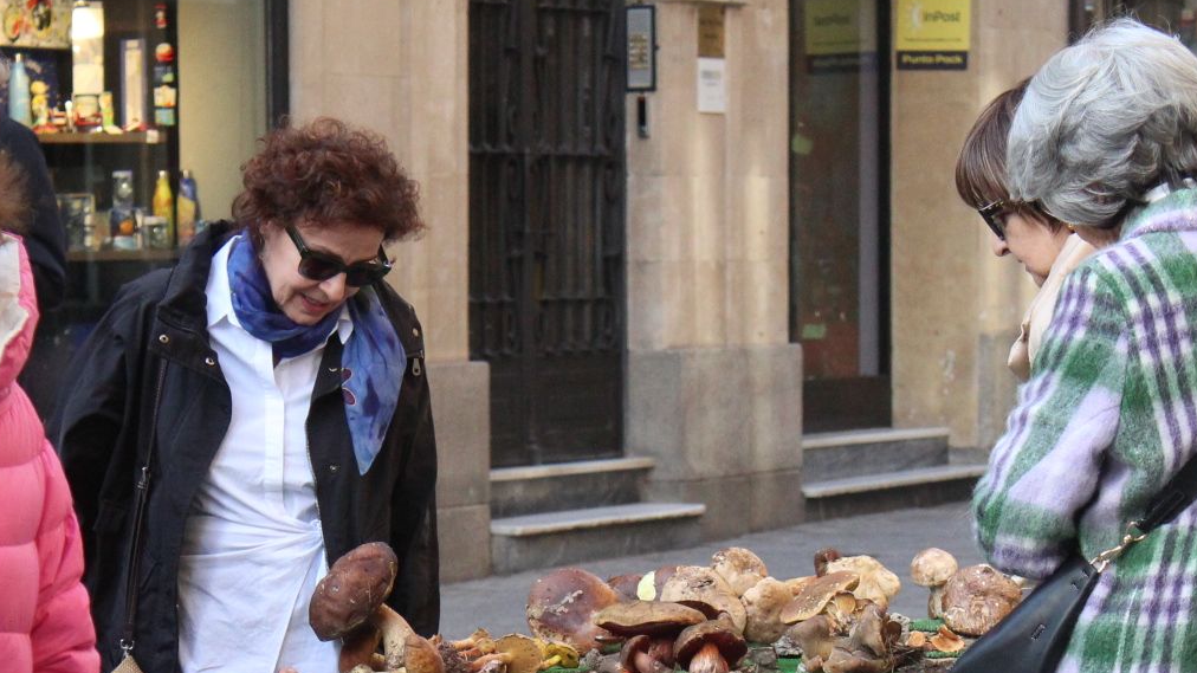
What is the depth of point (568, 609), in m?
5.00
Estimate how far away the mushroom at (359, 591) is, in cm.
468.0
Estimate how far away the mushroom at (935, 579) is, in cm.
560.9
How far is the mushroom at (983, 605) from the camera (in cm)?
521.1
